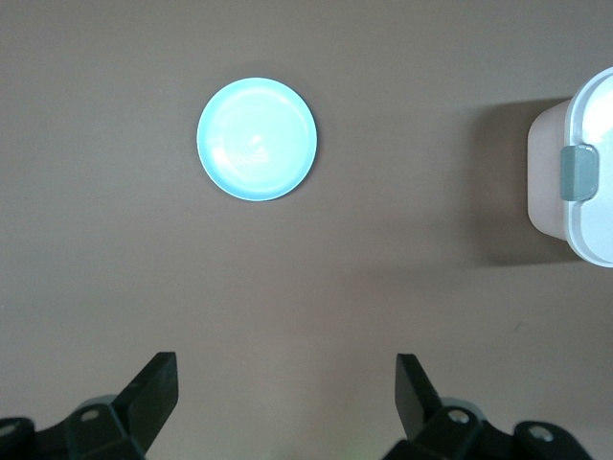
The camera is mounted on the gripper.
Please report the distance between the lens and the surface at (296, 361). 638 millimetres
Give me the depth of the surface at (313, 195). 597 millimetres
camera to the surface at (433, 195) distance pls 593 millimetres
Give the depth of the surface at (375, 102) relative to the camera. 575 millimetres
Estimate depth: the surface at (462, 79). 567 millimetres
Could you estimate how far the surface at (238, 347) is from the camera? 636 millimetres
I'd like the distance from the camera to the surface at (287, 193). 597 millimetres
